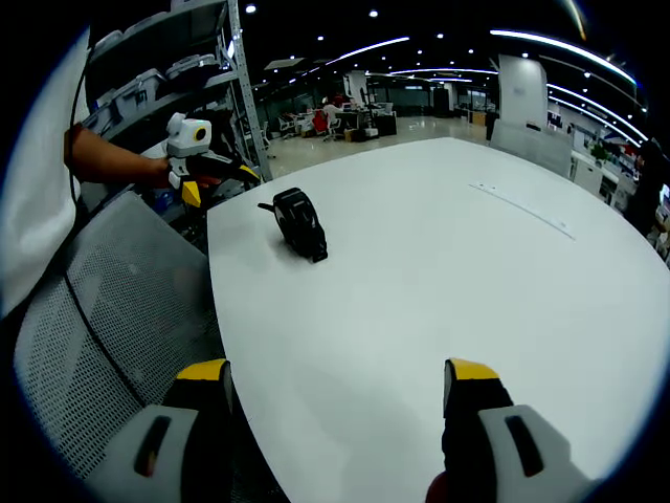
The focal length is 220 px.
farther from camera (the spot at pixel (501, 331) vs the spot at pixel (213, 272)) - The spot at pixel (213, 272).
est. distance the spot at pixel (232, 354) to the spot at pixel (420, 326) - 201 millimeters.
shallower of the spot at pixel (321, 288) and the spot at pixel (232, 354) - The spot at pixel (232, 354).
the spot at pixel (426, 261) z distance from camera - 277 millimeters.
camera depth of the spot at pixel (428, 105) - 4884 millimeters.
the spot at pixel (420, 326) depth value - 207 millimeters.
